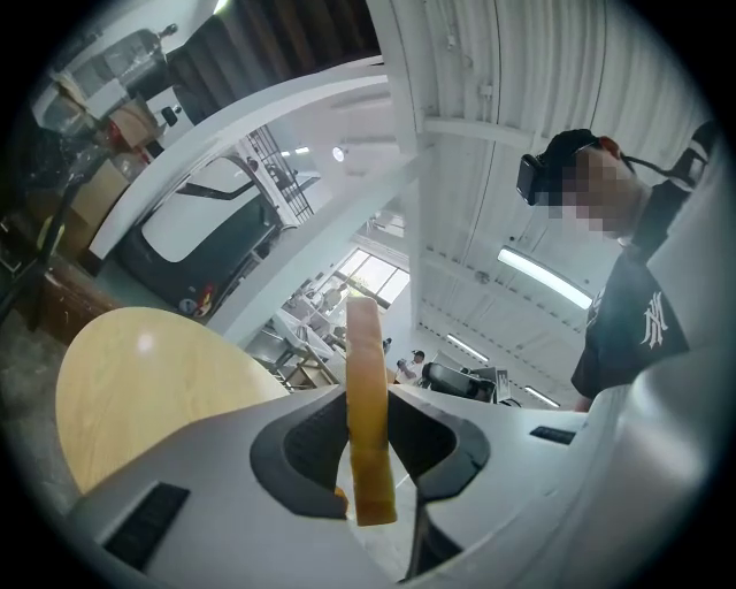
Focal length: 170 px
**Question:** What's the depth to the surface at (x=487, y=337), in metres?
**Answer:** 3.38 m

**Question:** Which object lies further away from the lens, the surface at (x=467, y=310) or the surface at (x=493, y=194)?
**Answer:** the surface at (x=467, y=310)

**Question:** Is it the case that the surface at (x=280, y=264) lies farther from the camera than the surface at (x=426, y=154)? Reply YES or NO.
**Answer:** NO

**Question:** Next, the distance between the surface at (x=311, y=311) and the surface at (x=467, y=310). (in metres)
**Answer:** 2.95 m

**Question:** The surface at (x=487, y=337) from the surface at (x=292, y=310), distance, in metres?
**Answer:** 4.04 m

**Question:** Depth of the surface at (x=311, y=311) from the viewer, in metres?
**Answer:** 2.83 m

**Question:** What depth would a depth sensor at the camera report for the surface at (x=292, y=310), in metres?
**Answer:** 2.85 m

